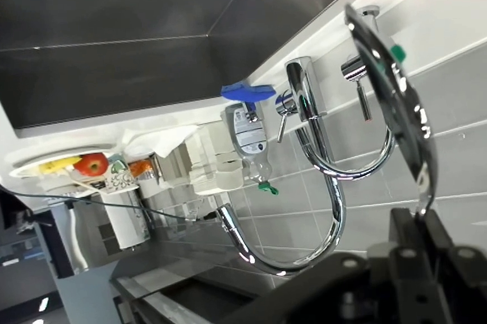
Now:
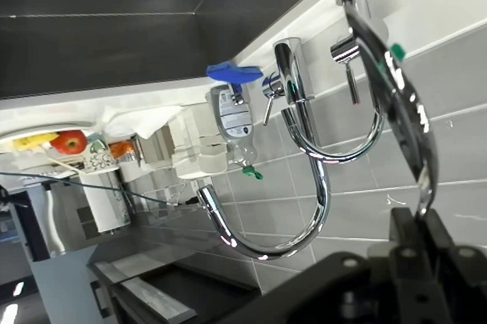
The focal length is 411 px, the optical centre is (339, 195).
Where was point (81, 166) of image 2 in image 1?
[102, 185]
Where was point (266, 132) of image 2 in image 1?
[281, 148]
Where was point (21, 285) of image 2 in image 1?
[46, 300]
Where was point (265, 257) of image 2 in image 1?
[283, 273]
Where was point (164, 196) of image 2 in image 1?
[182, 211]
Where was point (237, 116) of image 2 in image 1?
[252, 133]
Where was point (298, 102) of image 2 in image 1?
[311, 119]
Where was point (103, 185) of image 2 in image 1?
[124, 203]
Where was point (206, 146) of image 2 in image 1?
[222, 163]
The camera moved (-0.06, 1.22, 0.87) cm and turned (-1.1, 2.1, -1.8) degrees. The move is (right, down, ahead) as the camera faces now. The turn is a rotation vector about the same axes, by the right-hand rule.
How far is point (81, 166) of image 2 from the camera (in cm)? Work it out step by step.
Match in image 1: (102, 185)
Lens distortion: small
Corrected for the turn = (102, 185) rotated by (1.1, -2.1, 1.8) degrees = (82, 169)
Disparity in y = 169 - 166 = 3 px, too small to triangulate
Depth ≈ 115.9 cm
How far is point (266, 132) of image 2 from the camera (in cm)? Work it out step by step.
Match in image 1: (281, 148)
Lens distortion: small
Corrected for the turn = (281, 148) rotated by (1.1, -2.1, 1.8) degrees = (267, 138)
Disparity in y = 138 - 132 = 6 px, too small to triangulate
Depth ≈ 100.7 cm
